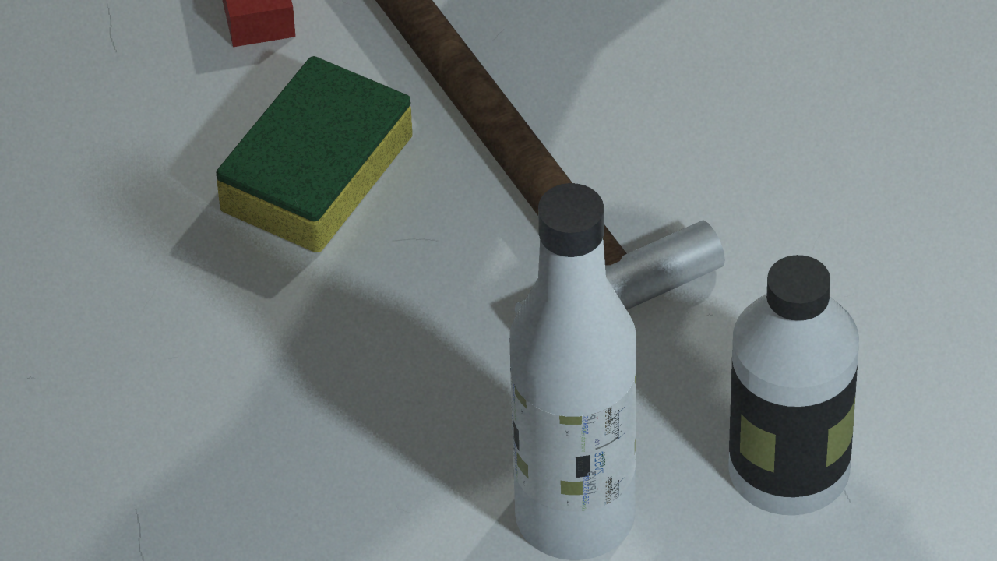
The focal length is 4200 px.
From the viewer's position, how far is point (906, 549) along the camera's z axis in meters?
2.074

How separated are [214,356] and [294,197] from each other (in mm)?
95

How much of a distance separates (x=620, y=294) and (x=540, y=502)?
155 millimetres

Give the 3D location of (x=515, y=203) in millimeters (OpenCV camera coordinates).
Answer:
(9, -41, 2225)

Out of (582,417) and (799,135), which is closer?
(582,417)

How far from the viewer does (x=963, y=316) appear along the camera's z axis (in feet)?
7.115

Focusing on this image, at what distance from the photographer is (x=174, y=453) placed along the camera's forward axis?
212.3cm

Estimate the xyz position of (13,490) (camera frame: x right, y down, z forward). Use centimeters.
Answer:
(-24.3, 10.5, 211.0)

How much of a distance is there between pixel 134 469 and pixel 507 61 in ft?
1.096

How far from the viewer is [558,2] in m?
2.318

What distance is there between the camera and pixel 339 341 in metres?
2.167

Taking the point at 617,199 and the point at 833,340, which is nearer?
the point at 833,340

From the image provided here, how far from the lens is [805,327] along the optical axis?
200.1 cm

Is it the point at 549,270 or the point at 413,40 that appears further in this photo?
the point at 413,40

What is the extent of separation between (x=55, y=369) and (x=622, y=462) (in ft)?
1.041

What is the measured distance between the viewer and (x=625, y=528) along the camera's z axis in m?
2.076

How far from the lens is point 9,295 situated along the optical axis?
2.192 metres

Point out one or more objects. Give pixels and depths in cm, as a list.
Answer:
- hammer [536,161]: 221.0 cm
- sponge [315,153]: 220.8 cm
